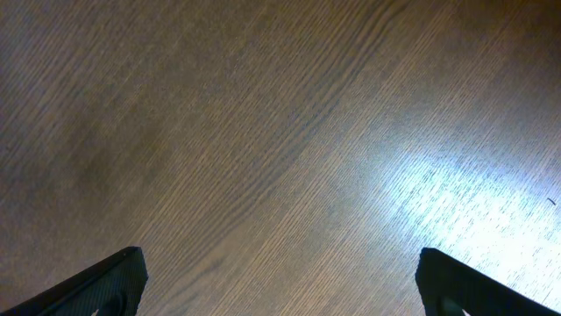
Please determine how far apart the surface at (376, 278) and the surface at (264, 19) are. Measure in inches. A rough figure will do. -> It comes to 10 in.
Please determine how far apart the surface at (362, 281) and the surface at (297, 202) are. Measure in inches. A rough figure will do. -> It comes to 4 in.
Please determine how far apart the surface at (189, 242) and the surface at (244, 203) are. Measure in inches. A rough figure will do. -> It comes to 2 in.
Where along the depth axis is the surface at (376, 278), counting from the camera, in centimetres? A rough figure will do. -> Somewhere near 25 cm.
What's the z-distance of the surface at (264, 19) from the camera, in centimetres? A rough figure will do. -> Its depth is about 23 cm.
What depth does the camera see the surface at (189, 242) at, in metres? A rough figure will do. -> The camera is 0.24 m from the surface at (189, 242).
